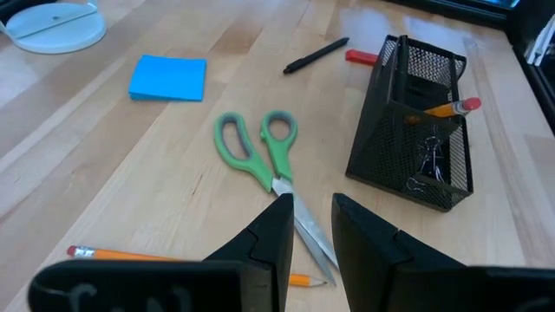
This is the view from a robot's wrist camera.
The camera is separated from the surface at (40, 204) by 22 cm.
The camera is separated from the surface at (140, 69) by 32 cm.
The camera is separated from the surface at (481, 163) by 32 cm.
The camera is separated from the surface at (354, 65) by 40 cm.
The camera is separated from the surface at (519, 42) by 51 cm.
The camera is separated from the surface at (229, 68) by 36 cm.
